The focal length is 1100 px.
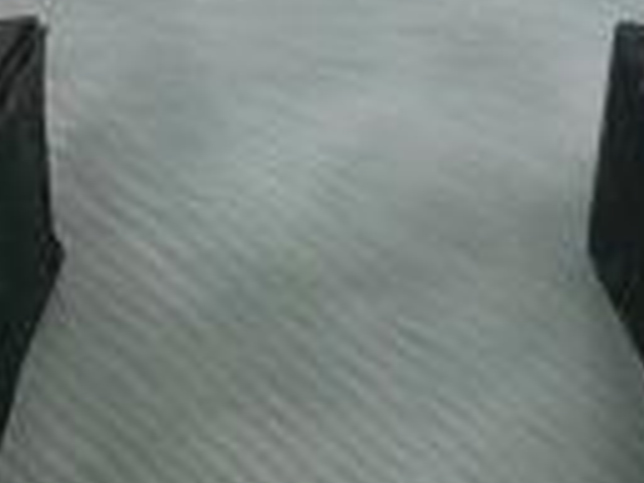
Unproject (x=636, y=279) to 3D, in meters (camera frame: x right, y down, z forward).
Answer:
(0.025, 0.003, 0.091)

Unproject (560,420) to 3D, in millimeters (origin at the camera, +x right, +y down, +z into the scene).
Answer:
(25, 19, 122)

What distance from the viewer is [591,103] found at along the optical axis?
0.443ft

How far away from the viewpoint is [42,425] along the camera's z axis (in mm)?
115

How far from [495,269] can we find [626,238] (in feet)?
0.115

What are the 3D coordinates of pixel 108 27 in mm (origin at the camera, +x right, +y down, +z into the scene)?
(-26, -26, 130)

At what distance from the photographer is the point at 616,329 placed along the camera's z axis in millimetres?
126

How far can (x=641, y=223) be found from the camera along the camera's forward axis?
0.089 metres

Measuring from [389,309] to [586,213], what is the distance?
0.087 feet

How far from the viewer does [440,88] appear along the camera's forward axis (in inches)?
5.24

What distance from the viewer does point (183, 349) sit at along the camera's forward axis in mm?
119

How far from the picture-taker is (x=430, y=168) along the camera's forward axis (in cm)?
13.0

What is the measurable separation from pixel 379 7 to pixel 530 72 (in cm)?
2.0

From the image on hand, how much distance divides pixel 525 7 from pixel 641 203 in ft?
0.185

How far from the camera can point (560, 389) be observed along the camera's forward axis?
0.123 m

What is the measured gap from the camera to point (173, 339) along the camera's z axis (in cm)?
12.0
